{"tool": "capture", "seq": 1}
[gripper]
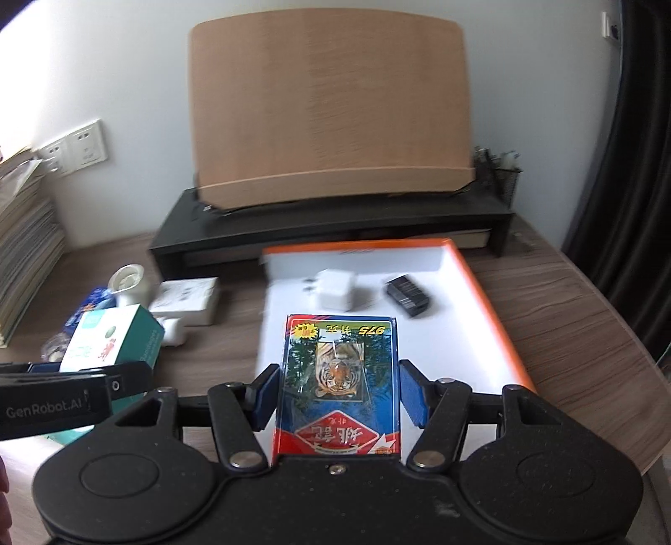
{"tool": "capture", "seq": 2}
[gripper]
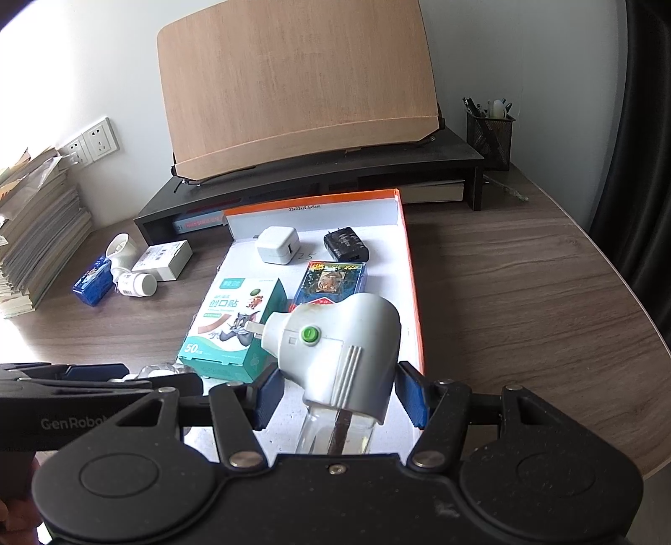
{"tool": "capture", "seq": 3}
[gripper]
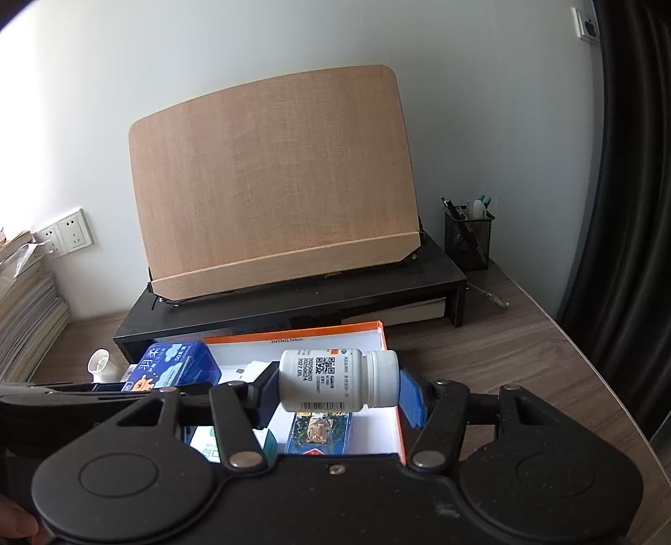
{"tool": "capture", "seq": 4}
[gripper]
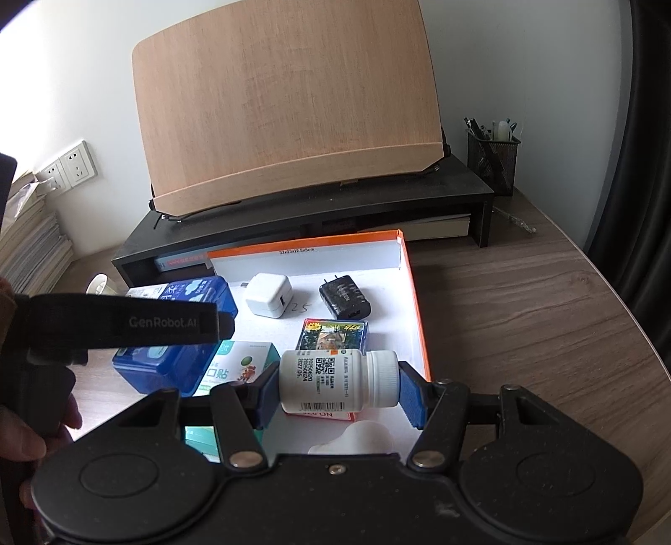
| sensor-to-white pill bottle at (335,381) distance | 12.2cm |
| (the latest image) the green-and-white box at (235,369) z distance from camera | 23.5cm |
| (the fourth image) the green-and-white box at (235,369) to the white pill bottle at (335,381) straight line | 14.1cm |
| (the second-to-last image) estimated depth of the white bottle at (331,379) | 12.3cm |
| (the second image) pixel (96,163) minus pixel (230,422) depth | 43.0cm |
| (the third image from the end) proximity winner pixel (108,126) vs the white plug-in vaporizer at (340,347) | The white plug-in vaporizer at (340,347) |
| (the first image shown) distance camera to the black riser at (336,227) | 35.6cm |
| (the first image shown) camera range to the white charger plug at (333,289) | 33.2cm |
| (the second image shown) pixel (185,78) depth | 33.4cm |
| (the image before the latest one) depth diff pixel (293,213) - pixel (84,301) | -16.6cm |
